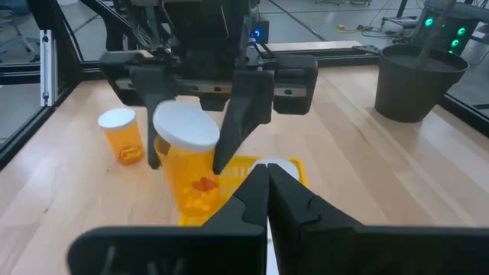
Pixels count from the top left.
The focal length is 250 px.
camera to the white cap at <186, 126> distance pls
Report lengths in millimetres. Roughly 161 millimetres from the viewpoint.
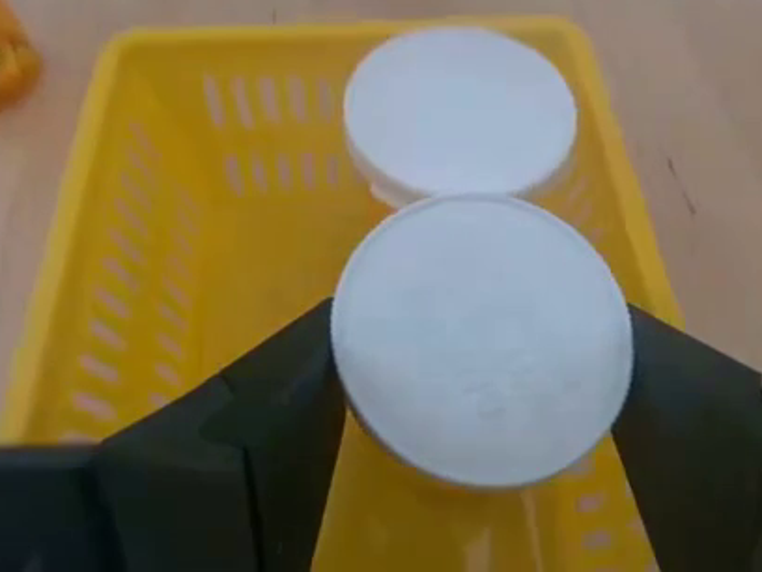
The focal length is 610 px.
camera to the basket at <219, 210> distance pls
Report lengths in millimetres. Roughly 175 millimetres from the viewpoint.
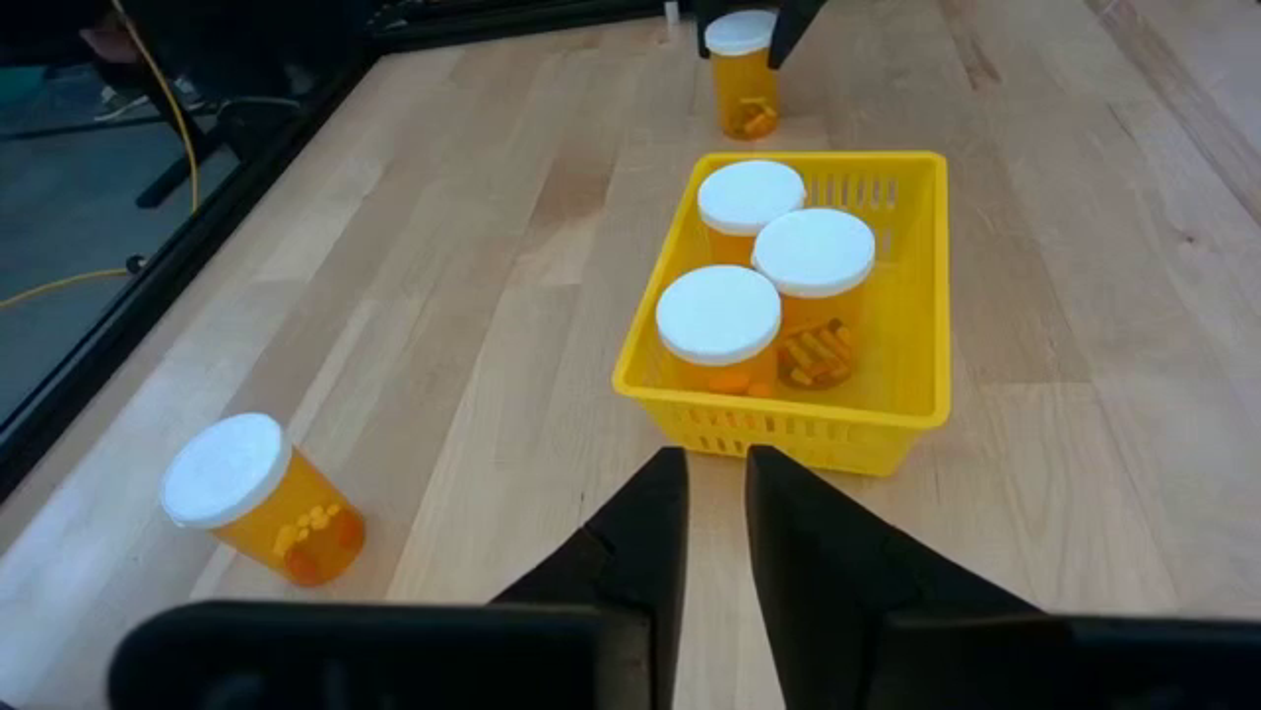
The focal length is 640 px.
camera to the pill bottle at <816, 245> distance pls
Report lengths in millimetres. Roughly 242 millimetres from the viewpoint.
